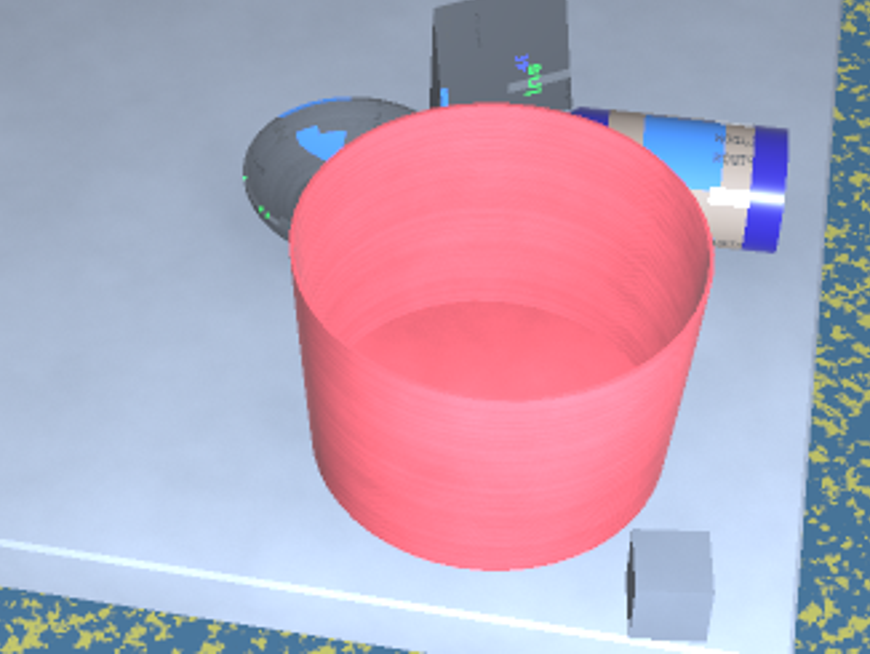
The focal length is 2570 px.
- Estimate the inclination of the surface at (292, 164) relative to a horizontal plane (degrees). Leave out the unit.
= 38
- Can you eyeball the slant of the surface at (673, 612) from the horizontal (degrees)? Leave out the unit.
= 90
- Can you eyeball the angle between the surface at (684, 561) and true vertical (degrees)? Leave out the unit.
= 90
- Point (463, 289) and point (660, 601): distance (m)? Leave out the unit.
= 0.191
